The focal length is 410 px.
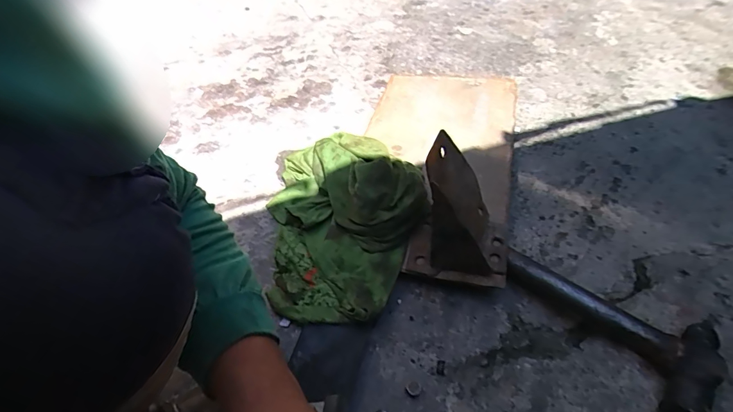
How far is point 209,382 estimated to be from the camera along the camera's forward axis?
254 millimetres

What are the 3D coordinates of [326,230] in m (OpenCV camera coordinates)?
(-0.059, 0.036, 0.596)

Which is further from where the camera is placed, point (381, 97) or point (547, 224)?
point (381, 97)

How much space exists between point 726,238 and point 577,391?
0.418 m

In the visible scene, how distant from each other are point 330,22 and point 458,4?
0.411 meters

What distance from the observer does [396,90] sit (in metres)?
0.883

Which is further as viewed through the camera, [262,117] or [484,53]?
[484,53]

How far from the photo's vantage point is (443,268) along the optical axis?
0.539 meters

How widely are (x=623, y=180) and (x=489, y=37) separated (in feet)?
1.840

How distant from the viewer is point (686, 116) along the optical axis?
2.956ft

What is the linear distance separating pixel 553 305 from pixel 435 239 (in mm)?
194

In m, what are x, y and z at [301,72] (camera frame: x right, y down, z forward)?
(-0.146, -0.303, 0.923)

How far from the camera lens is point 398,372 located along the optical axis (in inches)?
19.21

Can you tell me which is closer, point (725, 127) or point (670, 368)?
point (670, 368)

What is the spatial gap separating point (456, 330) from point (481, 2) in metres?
1.074

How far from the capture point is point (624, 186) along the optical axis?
72.0 cm

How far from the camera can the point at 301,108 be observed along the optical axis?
83.1 cm

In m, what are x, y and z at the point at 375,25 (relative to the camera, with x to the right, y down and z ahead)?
(0.023, -0.479, 1.086)

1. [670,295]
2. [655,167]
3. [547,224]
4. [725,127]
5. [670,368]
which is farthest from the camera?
[725,127]

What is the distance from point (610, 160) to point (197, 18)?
1053 millimetres

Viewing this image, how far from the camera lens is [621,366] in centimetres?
47.2

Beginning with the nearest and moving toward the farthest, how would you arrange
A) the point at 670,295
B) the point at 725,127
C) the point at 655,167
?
the point at 670,295, the point at 655,167, the point at 725,127

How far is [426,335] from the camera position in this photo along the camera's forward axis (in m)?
0.517
